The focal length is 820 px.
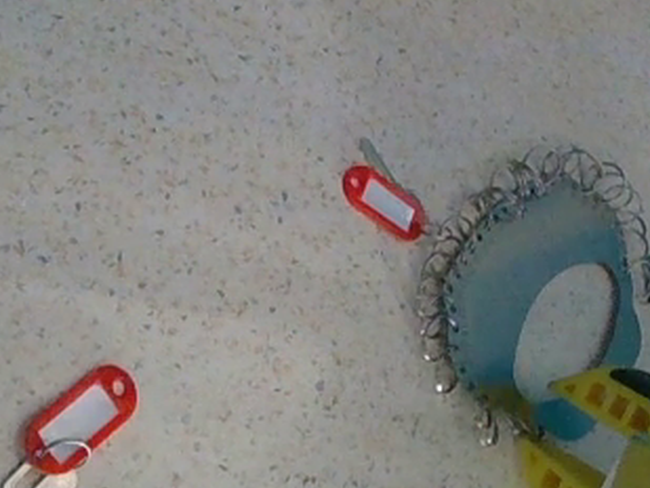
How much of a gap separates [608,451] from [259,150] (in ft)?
0.825

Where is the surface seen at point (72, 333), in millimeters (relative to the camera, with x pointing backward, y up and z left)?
(-297, -33, 93)

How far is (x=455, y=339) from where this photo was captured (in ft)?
1.352

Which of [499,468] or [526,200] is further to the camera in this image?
[526,200]

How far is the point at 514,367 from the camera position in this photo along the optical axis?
43.7 cm

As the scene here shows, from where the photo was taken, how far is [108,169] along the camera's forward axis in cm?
31.9

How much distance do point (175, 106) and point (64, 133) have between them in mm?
54

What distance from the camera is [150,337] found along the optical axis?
12.45 inches

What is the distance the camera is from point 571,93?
523 mm

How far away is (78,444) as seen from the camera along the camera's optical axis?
0.285 m

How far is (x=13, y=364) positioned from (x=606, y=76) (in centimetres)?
42.3

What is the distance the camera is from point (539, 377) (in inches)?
17.63

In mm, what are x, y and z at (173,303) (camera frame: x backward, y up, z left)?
(-325, -24, 61)

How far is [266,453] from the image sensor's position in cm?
33.8

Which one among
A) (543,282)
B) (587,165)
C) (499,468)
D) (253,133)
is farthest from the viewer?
(587,165)

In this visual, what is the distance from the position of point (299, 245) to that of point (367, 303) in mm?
44

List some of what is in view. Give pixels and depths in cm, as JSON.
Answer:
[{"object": "red-tagged key", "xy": [72, 436], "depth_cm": 28.5}]

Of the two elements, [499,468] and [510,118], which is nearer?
[499,468]
